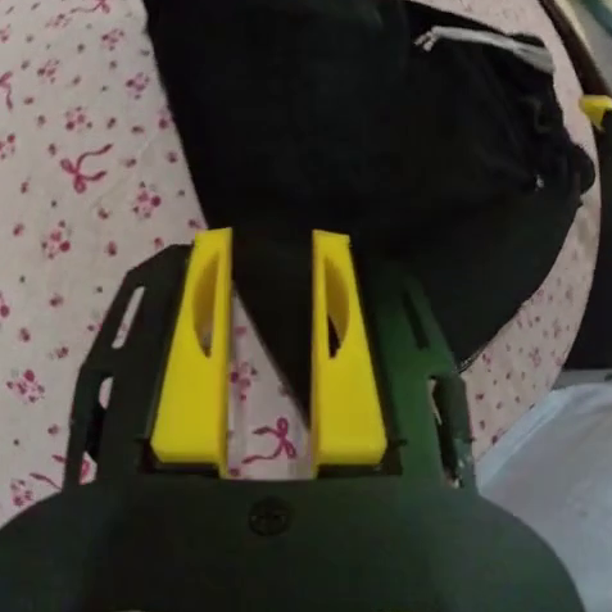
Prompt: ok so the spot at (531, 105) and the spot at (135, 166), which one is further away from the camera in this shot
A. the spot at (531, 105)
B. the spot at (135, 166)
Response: A

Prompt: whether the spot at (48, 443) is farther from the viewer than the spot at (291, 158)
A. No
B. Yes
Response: A

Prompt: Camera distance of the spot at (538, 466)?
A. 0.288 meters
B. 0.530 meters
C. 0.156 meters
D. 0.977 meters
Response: A

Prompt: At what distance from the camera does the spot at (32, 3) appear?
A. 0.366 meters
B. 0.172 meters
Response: B

